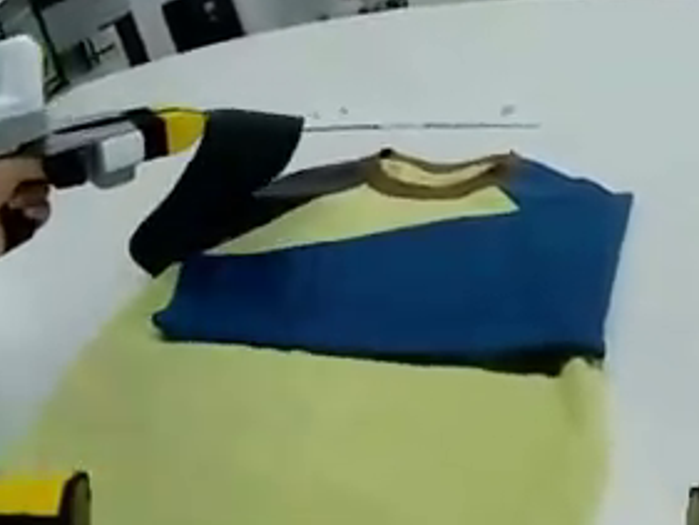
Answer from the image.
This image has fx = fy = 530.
<question>Length of the straight line joining the spot at 190,33 and the spot at 633,93 (centimetres)? A rough figure will do. Digits only.</question>
<answer>276</answer>
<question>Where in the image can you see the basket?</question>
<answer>Not in the image.</answer>
<question>Between the garment at pixel 351,476 and the spot at 337,162, which is nearer the lens?</question>
<answer>garment at pixel 351,476</answer>
<question>Quick one: depth of the spot at 272,98 (centimetres)? A rough figure will do. Digits only.</question>
<answer>75</answer>
